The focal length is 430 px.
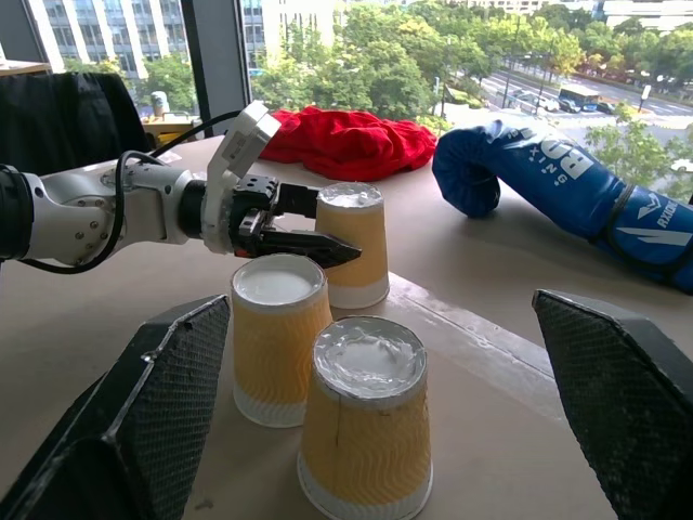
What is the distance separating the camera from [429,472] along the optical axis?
0.217 meters

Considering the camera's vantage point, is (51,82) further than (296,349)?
Yes

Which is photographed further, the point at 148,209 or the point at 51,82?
the point at 51,82

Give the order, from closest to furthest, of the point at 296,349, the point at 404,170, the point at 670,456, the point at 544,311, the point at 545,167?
1. the point at 670,456
2. the point at 544,311
3. the point at 296,349
4. the point at 545,167
5. the point at 404,170

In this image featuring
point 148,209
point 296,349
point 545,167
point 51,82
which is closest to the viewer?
point 296,349

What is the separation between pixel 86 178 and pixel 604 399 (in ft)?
1.102

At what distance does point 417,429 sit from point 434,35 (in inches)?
44.76

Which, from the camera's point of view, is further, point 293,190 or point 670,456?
point 293,190

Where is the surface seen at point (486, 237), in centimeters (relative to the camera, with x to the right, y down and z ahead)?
(15.6, -2.3, 45.6)

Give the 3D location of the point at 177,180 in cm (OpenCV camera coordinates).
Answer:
(-12.0, -5.8, 31.5)

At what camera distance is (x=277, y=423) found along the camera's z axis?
0.833 ft

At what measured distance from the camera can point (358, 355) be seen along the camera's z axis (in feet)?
0.649

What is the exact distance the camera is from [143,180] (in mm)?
312

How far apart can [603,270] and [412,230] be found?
189 mm

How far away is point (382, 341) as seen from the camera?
0.205 metres

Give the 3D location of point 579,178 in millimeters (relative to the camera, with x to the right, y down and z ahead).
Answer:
(219, -74, 389)

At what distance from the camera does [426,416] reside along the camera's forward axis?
20.0 cm

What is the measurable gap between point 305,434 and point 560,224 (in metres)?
0.338

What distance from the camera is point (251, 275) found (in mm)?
249

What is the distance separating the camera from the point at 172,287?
383 mm

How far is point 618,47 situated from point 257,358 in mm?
1000

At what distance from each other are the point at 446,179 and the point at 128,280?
341 millimetres

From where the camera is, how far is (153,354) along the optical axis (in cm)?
6.8
